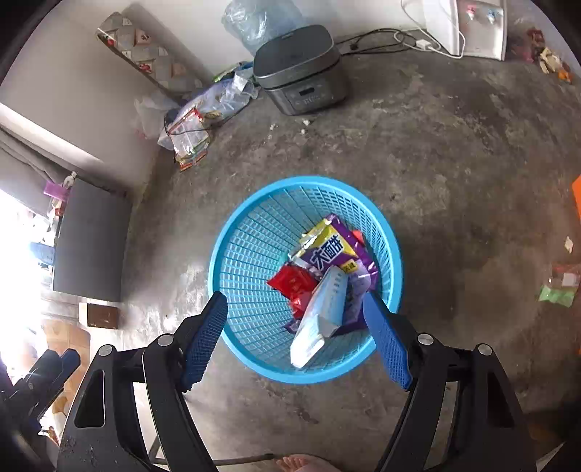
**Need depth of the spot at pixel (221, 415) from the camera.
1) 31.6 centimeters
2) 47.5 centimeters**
2)

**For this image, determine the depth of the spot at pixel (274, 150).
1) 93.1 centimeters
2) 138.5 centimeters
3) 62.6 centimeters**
3)

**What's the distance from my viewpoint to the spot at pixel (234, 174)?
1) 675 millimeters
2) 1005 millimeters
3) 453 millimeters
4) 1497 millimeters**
1)

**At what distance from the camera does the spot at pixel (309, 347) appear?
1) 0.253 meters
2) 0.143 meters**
1)

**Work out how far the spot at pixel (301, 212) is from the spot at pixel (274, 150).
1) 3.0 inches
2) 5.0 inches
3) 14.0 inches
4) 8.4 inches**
3)

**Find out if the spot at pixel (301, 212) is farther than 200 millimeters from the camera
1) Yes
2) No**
1)

